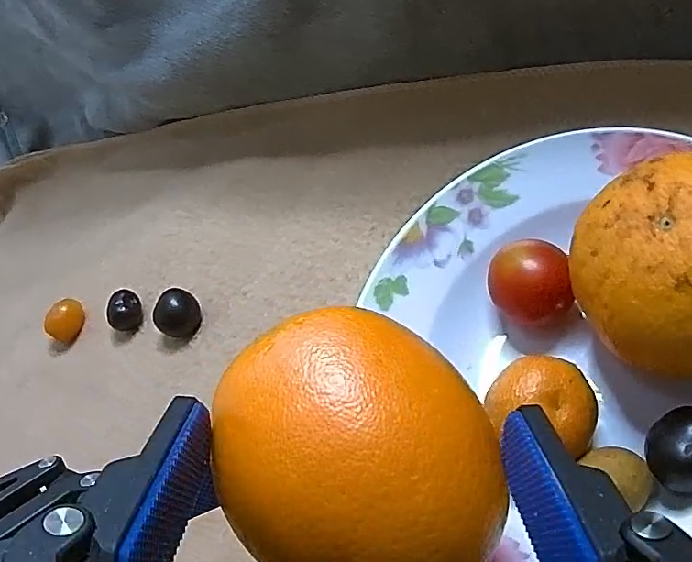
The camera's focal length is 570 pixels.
[INFO] nearer the camera, pixel (639, 361) or pixel (308, 23): pixel (639, 361)
[INFO] estimated depth of pixel (279, 246): 0.289 metres
[INFO] pixel (280, 490) camera range: 0.106 metres
[INFO] depth at pixel (466, 503): 0.106 metres
